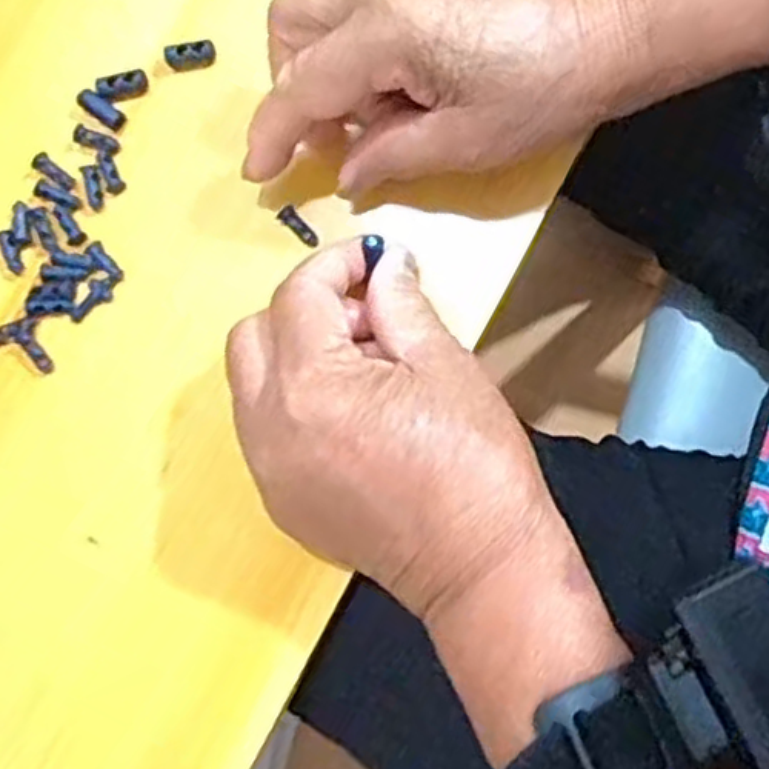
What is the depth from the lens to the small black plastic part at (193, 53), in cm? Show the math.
Opposite edges: (163, 60), (216, 50)
Physical size across the view ≈ 2.0 cm
Size in pixels = sqrt((216 - 163)^2 + (60 - 50)^2) = 54 px
Focal length ≈ 930 px
Distance from the camera = focal length * physical size / size in pixels = 930 * 2.0 / 54 = 34.4 cm
